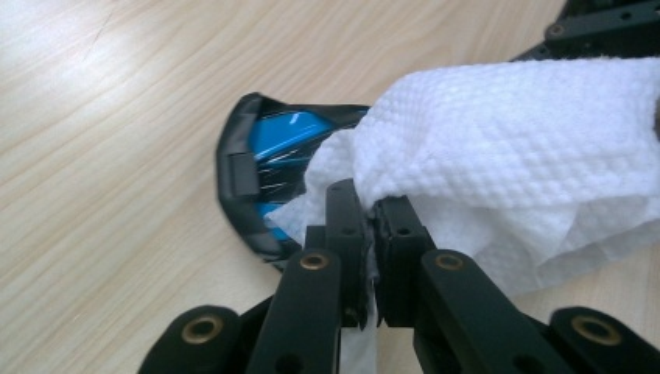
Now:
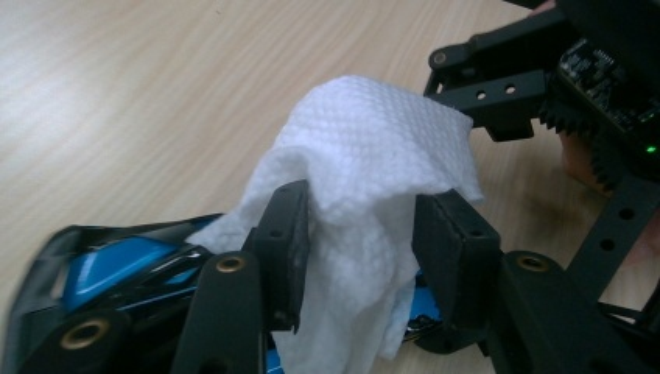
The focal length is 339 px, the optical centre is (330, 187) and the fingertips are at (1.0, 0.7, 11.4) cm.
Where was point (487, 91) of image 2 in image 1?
[635, 12]
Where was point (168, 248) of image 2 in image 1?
[328, 126]
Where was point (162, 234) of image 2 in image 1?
[323, 112]
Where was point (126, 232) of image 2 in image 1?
[293, 107]
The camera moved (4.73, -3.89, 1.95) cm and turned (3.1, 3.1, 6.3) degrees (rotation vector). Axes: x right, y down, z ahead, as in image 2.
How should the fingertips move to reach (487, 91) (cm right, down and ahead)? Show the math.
In image 1: (635, 12)
Lens distortion: small
Corrected for the turn = (635, 12) rotated by (-3.1, -3.1, -6.3) degrees = (578, 13)
Disparity in x = 578 − 487 = 91 px
Pixels from centre = 578 − 330 = 248 px
Depth = (focal length × move right − pixels from centre × move ahead) ÷ disparity = (339 × 4.73 − 248 × 1.95) ÷ 91 = (1603.47 − 483.6) ÷ 91 = 1119.87 ÷ 91 = 12.3 cm
Right of the camera = (x − centre x) × depth ÷ focal length = (487 − 330) × 12.3 ÷ 339 = 5.7 cm
Down from the camera = (y − centre y) × depth ÷ focal length = (91 − 187) × 12.3 ÷ 339 = -3.5 cm
From the fingertips = (right, down, depth) − fingertips = (5.7, -3.5, 12.3) − (1.0, 0.7, 11.4) = (4.7, -4.2, 0.9) cm
Would the fingertips close on that exact spot? no
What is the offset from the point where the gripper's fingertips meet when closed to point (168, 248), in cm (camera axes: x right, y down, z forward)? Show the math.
In image 1: (328, 126)
Lens distortion: small
Corrected for the turn = (328, 126) rotated by (-3.1, -3.1, -6.3) degrees = (304, 146)
Disparity in x = 304 − 168 = 136 px
Pixels from centre = 304 − 330 = -26 px
Depth = (focal length × move right − pixels from centre × move ahead) ÷ disparity = (339 × 4.73 − (-26) × 1.95) ÷ 136 = (1603.47 − (-50.7)) ÷ 136 = 1654.17 ÷ 136 = 12.2 cm
Right of the camera = (x − centre x) × depth ÷ focal length = (168 − 330) × 12.2 ÷ 339 = -5.8 cm
Down from the camera = (y − centre y) × depth ÷ focal length = (248 − 187) × 12.2 ÷ 339 = 2.2 cm
From the fingertips = (right, down, depth) − fingertips = (-5.8, 2.2, 12.2) − (1.0, 0.7, 11.4) = (-6.8, 1.5, 0.8) cm
Would the fingertips close on that exact spot? no
